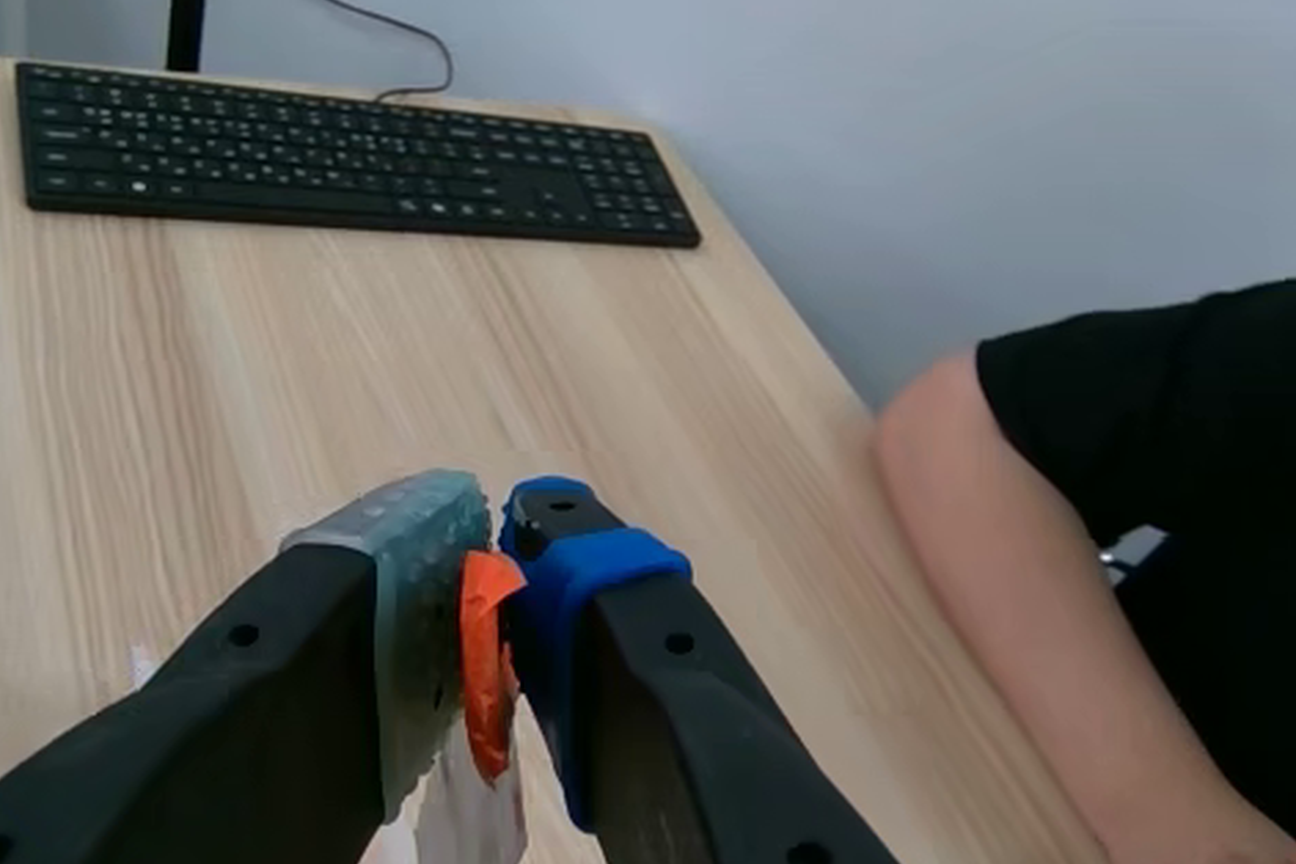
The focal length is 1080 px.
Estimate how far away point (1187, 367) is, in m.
0.522
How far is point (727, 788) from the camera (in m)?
0.072
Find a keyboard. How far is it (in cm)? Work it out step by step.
Pixel: (348, 149)
Edge pixels: (19, 135), (670, 176)
Apparent span = √((670 - 19)² + (176 - 135)²) = 652 px
True span ≈ 41.2 cm
Distance from the camera = focal length · true span / apparent span = 1080 · 41.2 / 652 = 68.2 cm
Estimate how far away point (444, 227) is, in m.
0.653
